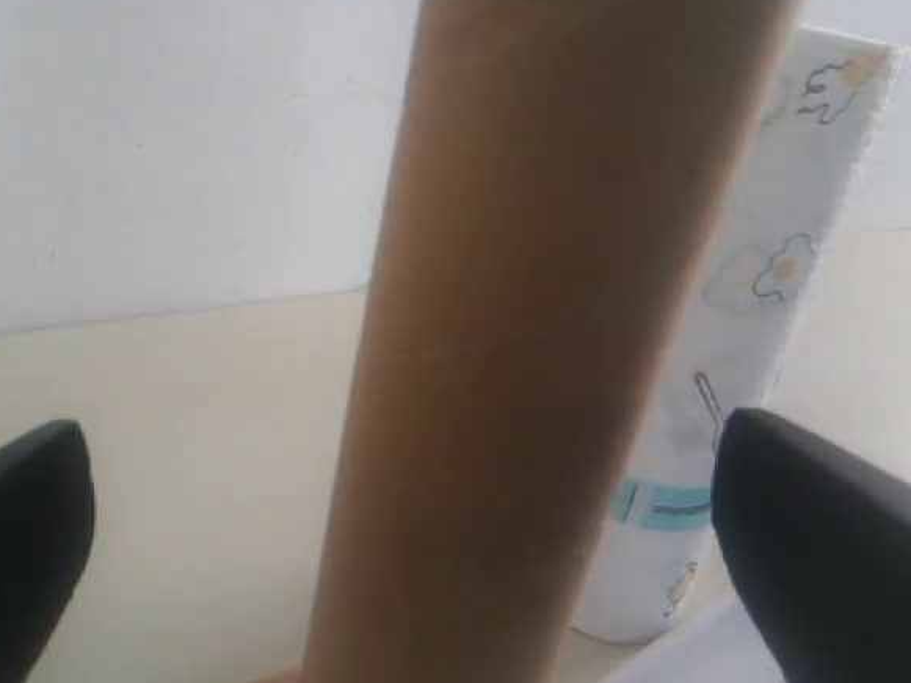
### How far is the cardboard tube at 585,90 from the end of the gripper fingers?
It measures 2.6 inches.

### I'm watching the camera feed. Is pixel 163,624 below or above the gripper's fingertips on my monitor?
Pixel 163,624 appears below the gripper's fingertips in the picture.

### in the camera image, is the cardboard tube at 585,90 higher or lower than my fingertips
In the camera image, the cardboard tube at 585,90 appears higher than the fingertips.

